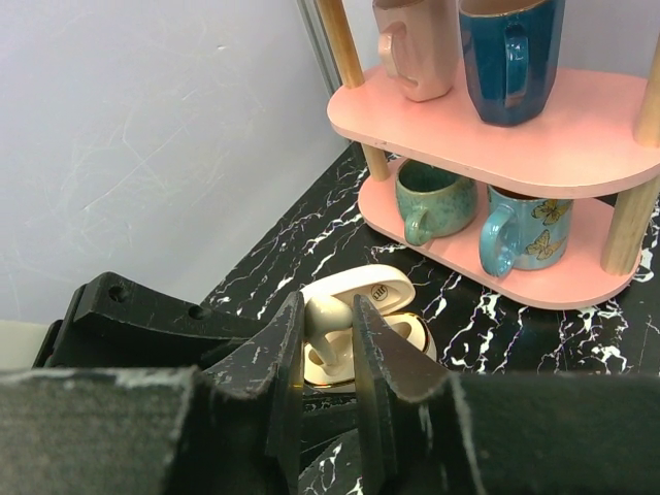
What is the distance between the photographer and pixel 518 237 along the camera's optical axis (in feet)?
1.408

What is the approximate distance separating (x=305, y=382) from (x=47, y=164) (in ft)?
1.605

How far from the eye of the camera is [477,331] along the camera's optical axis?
47.2 centimetres

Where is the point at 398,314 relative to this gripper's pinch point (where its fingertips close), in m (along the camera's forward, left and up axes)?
(0.012, -0.027, -0.005)

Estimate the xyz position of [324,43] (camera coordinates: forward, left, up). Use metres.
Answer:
(0.725, 0.018, 0.375)

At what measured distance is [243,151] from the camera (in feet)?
2.249

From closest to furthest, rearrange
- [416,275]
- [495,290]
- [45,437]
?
[45,437] < [495,290] < [416,275]

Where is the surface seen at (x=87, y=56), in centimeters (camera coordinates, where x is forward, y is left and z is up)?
(47.9, 29.6, 23.5)

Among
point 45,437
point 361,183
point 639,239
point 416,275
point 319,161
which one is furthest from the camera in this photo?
point 319,161

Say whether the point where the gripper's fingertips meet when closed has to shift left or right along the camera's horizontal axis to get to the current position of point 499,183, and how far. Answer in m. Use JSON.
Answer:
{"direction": "right", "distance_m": 0.150}

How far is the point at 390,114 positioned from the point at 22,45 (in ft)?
1.352

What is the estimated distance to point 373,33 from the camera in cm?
67.4

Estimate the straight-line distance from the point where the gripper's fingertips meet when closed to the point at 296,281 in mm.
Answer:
473

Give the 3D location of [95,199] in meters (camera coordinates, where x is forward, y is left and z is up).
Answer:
(0.533, 0.317, 0.070)

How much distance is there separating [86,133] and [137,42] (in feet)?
0.443

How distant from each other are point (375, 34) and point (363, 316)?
67.9cm

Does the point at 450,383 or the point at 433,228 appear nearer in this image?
the point at 450,383

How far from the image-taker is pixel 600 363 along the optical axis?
0.407 meters

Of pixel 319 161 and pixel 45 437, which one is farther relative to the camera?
pixel 319 161

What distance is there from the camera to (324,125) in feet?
2.646

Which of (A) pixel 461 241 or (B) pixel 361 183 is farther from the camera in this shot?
(B) pixel 361 183

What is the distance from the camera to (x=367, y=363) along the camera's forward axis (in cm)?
8.9

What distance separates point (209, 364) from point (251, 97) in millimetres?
583

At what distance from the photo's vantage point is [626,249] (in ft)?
1.318

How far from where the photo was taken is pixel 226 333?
171 mm

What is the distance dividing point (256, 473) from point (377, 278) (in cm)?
9.6

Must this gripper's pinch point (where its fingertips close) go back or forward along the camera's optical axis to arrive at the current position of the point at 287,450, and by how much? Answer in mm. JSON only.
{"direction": "back", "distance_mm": 65}
